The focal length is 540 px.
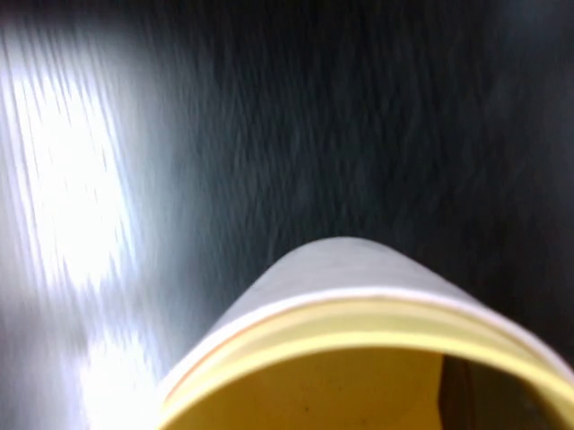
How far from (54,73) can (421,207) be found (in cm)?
18.0

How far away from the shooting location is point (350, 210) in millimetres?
237

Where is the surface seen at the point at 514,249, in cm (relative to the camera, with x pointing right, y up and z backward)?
(9.6, -1.1, -22.3)

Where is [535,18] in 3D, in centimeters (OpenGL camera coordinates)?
(10.4, 8.3, -22.1)

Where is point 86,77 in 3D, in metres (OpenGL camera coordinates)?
(-0.090, 0.067, -0.254)

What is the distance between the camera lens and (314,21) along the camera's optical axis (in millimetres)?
236

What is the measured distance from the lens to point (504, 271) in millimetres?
223

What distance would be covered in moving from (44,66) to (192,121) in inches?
3.09

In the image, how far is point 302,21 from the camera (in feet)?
0.78

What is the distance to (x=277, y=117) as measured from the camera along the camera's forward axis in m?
0.24

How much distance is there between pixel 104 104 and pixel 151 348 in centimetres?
11.5

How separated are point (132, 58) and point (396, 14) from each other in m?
0.12

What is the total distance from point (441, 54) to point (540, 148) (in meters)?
0.06

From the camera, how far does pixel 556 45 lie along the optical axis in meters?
0.22

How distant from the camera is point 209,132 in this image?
0.24 m

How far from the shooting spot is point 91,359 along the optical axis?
0.842 feet

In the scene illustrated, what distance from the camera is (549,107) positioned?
0.22 metres

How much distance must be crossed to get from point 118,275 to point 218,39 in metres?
0.12
